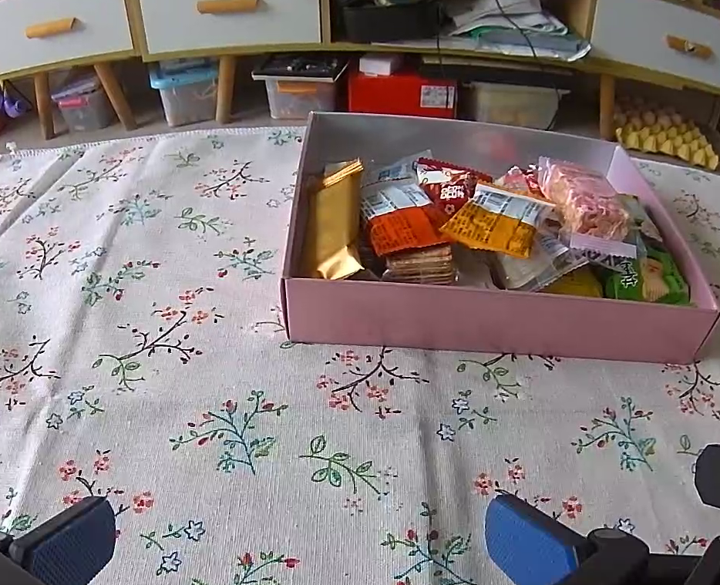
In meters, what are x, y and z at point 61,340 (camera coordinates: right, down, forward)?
(-0.175, 0.025, 0.305)

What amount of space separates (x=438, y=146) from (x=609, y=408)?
23.5cm

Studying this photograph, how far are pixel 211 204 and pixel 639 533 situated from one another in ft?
1.130

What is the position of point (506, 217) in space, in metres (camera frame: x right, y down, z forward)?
(0.080, -0.042, 0.304)

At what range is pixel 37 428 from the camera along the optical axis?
10.12 inches

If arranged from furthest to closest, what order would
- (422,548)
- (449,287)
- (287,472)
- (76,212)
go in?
(76,212) > (449,287) > (287,472) > (422,548)

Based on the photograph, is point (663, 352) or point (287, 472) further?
point (663, 352)

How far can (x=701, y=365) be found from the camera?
31.2 centimetres

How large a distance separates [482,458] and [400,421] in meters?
0.044

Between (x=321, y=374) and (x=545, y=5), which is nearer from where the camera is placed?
(x=321, y=374)

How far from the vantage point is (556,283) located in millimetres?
326

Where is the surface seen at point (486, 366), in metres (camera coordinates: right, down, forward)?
(0.069, 0.039, 0.304)

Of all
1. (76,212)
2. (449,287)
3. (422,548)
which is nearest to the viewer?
(422,548)

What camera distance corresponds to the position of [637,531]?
232 mm

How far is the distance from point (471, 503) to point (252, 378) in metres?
0.126

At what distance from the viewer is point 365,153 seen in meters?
0.429

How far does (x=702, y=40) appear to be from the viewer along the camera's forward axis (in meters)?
1.001

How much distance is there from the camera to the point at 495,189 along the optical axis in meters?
0.338

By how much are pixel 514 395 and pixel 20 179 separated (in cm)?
43.9

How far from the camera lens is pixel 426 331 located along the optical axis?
29.9 cm

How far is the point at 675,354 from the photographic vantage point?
30.7 centimetres

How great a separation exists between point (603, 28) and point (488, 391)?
3.421 ft
